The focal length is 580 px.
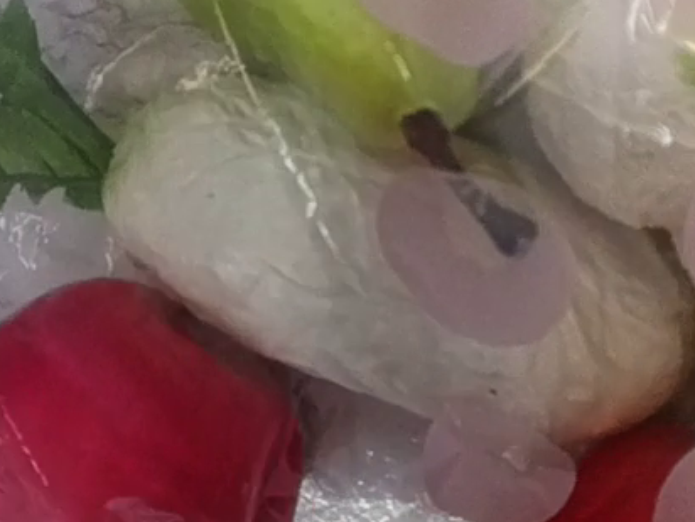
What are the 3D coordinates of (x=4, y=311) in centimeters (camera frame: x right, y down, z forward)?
(-10.1, 1.4, 15.1)

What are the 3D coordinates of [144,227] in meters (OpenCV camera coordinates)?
(-0.034, -0.006, 0.094)

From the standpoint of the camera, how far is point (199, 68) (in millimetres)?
144

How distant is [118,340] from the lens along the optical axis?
88 mm

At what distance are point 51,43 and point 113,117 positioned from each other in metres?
0.035

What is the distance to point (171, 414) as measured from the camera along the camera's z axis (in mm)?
85

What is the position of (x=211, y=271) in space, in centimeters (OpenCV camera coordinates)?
(-2.1, 0.1, 8.9)

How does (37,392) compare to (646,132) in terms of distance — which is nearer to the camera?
(646,132)

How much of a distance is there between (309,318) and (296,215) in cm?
1.5

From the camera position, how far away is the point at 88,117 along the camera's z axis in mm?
148

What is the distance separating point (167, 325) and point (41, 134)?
0.087m

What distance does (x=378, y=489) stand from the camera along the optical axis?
0.461ft

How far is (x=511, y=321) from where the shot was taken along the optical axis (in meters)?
0.071

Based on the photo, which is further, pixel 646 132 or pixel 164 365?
pixel 164 365

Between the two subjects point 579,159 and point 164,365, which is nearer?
point 579,159

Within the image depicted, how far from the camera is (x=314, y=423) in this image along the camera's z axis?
142 millimetres

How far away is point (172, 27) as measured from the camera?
0.145 metres

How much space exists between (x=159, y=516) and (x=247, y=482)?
0.017 m

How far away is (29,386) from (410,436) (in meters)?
0.092

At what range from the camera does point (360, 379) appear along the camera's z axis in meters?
0.086

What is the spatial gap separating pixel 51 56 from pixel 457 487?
0.155 metres
